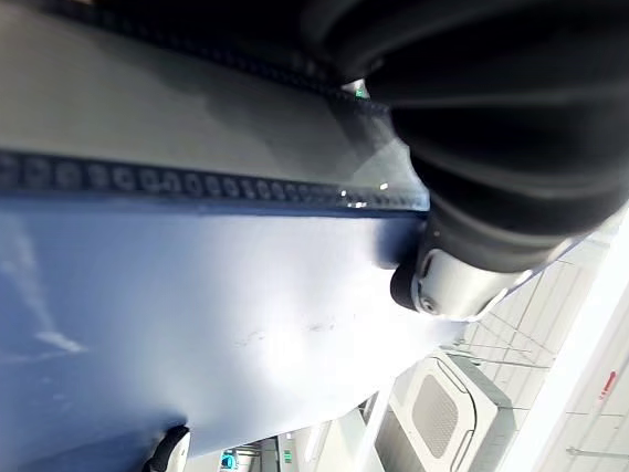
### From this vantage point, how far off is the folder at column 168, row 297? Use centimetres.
About 7.3 cm.

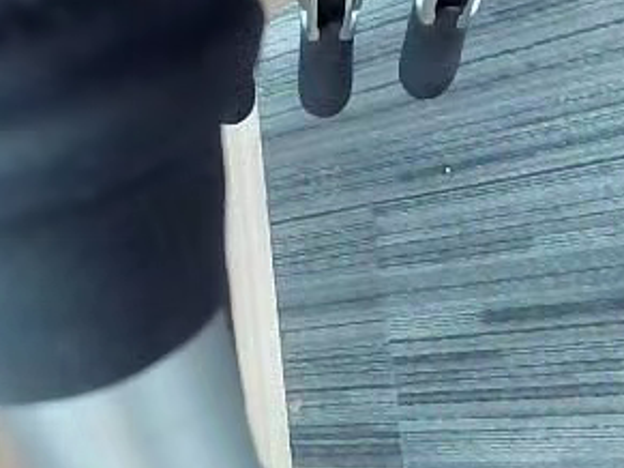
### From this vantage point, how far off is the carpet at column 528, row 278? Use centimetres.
About 59.0 cm.

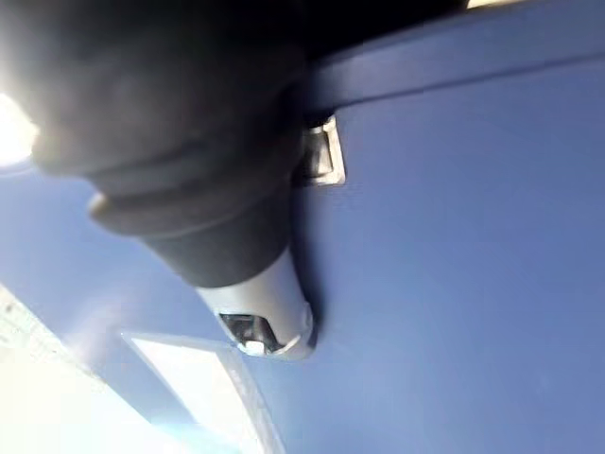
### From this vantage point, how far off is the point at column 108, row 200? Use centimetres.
About 6.1 cm.

